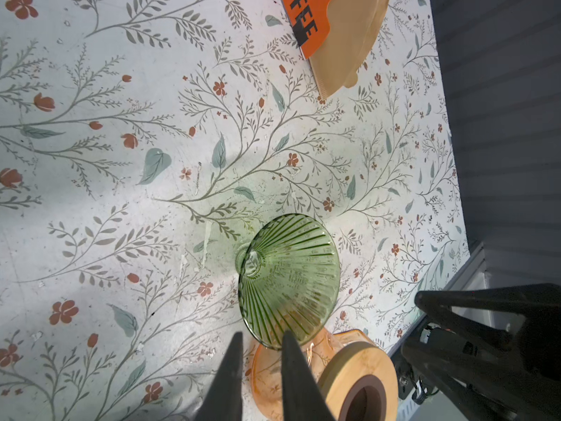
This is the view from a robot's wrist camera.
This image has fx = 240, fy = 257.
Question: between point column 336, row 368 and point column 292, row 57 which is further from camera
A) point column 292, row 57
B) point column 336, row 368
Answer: A)

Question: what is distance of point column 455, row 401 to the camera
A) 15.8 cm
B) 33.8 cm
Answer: A)

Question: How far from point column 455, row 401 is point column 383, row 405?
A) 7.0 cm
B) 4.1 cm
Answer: A)

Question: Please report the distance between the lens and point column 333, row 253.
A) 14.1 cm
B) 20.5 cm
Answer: B)

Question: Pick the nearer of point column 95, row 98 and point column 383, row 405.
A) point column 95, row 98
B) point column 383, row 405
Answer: A)

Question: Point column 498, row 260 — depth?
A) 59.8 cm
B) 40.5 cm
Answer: A)

